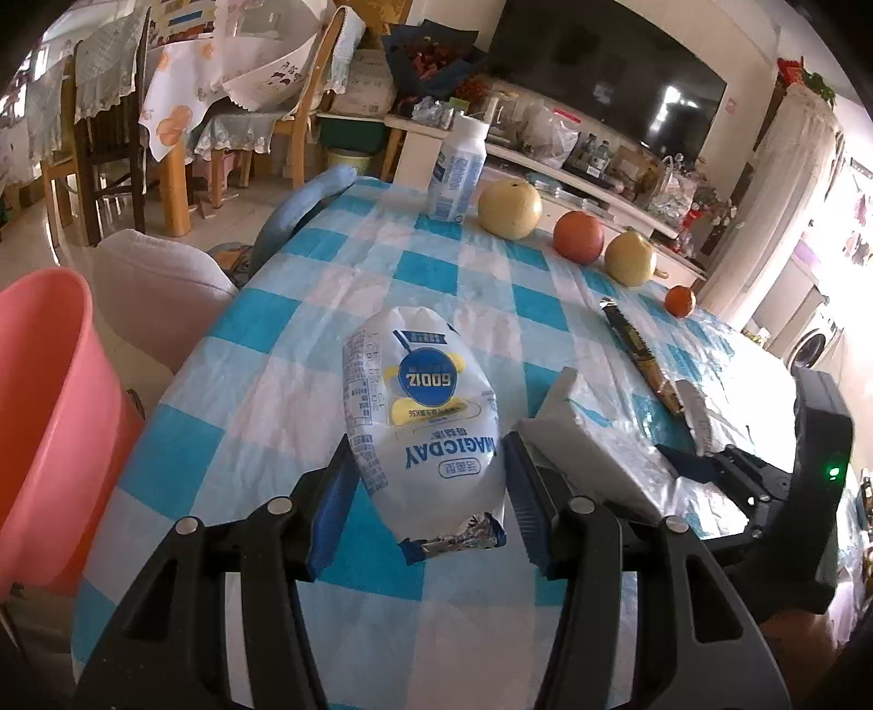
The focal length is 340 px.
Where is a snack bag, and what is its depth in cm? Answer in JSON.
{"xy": [419, 403], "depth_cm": 11.6}
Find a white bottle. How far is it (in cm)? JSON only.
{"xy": [453, 181], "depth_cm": 35.2}
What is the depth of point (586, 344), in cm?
28.6
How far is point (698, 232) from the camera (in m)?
1.40
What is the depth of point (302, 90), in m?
0.87
